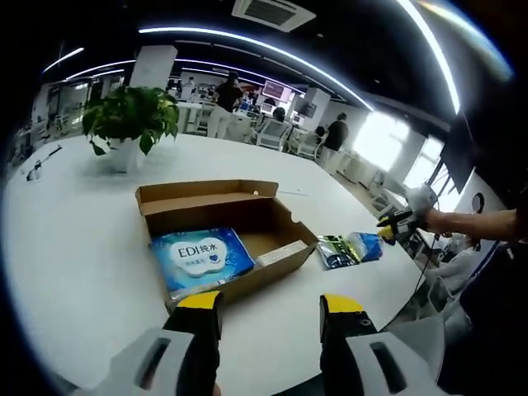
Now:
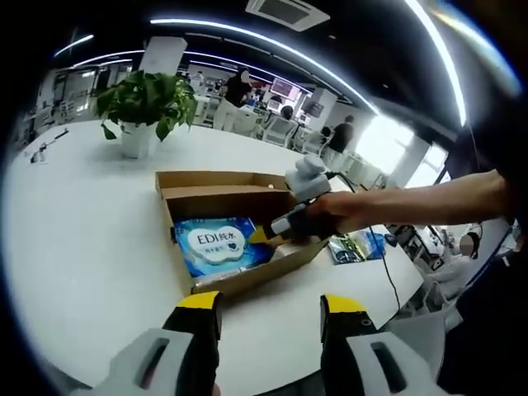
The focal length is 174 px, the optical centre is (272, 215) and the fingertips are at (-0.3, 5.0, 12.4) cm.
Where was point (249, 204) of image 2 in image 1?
[232, 213]
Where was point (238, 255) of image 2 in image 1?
[220, 267]
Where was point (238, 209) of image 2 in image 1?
[220, 220]
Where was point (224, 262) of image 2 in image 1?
[205, 275]
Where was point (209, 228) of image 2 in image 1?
[191, 240]
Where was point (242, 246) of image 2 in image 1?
[223, 257]
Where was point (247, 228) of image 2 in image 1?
[229, 238]
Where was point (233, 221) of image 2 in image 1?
[215, 232]
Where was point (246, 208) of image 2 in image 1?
[229, 218]
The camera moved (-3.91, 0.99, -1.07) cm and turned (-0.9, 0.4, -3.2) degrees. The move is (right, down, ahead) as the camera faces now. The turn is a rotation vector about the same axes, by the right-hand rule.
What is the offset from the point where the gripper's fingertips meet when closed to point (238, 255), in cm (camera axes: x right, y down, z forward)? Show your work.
Match in image 1: (220, 267)
Lens distortion: too large to triangulate
Depth by eye ≈ 29.0 cm
Right of the camera ≈ -5.7 cm
Down from the camera ≈ 6.9 cm
Offset = (right, down, depth) − fingertips = (-5.7, 6.9, 29.0) − (-0.3, 5.0, 12.4) = (-5.4, 1.9, 16.6) cm
Between the fingers? no
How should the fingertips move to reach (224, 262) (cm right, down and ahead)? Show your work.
Match in image 1: (205, 275)
Lens distortion: too large to triangulate
Depth by eye ≈ 27.0 cm
Right of the camera ≈ -7.7 cm
Down from the camera ≈ 7.8 cm
Offset = (right, down, depth) − fingertips = (-7.7, 7.8, 27.0) − (-0.3, 5.0, 12.4) = (-7.4, 2.8, 14.6) cm
Between the fingers? no
